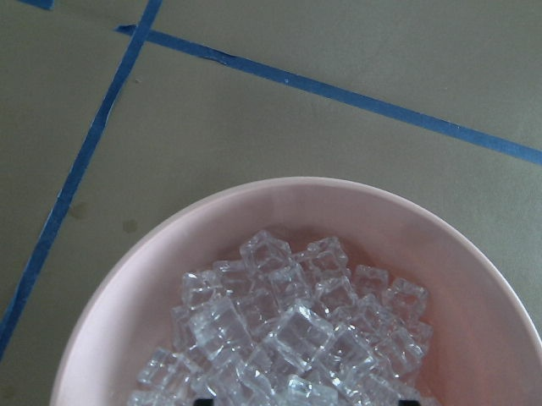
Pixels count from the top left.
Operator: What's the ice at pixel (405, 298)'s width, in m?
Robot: Looks like 0.022 metres.
